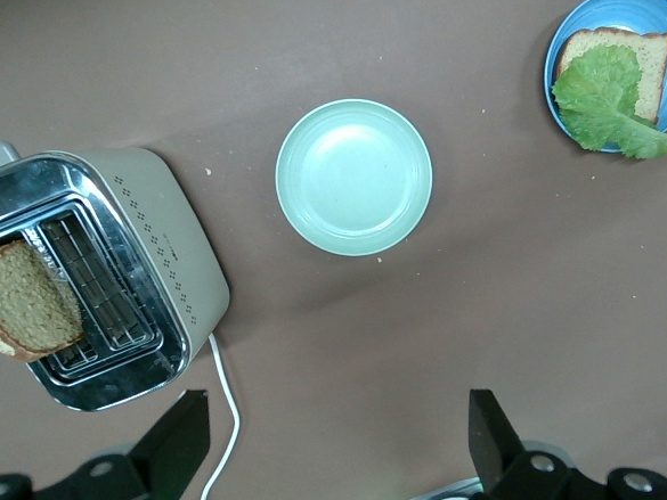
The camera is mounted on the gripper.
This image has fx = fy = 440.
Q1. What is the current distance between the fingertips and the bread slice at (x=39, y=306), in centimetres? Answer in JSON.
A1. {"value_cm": 38.0}

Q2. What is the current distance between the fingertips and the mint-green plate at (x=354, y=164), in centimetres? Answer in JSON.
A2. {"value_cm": 43.6}

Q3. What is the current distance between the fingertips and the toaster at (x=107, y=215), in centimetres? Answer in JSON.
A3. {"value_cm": 33.6}

